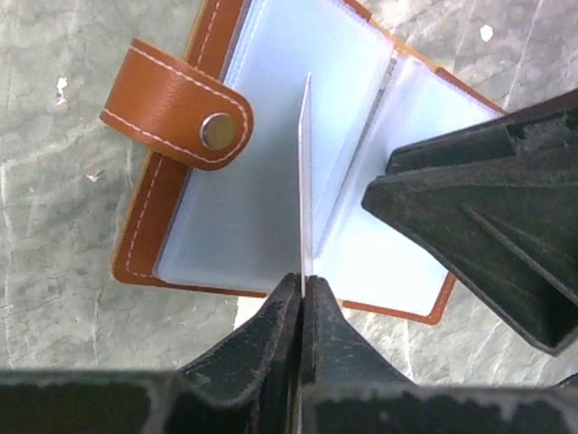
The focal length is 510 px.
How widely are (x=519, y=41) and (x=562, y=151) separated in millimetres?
115

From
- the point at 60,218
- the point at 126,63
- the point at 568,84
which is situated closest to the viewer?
the point at 126,63

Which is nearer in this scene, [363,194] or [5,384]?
[5,384]

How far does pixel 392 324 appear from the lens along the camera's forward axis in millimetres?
233

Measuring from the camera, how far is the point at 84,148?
149 mm

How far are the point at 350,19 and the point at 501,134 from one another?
0.206 feet

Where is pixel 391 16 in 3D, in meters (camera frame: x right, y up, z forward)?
(0.038, 0.073, 0.186)

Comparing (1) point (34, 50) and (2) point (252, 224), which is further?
(2) point (252, 224)

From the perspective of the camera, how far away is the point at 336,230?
7.60 inches

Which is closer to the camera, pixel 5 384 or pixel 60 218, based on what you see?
pixel 5 384

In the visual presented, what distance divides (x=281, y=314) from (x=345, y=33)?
10.1 centimetres

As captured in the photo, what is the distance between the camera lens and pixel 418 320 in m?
0.238

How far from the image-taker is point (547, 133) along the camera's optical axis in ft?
0.509

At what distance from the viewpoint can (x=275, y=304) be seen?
12.5 cm

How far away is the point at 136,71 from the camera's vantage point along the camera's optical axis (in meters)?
0.130

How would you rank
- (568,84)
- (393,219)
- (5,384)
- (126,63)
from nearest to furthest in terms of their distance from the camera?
(5,384) → (126,63) → (393,219) → (568,84)

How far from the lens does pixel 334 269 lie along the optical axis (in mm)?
199

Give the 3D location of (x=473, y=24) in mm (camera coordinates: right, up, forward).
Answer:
(76, 79, 207)

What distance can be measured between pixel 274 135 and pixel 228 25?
0.037 metres

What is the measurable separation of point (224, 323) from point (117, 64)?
94 mm

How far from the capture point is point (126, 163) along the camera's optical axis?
0.156 metres

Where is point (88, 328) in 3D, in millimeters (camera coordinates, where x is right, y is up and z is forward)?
(-62, -35, 164)

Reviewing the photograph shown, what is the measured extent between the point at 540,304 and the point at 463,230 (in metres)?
0.034
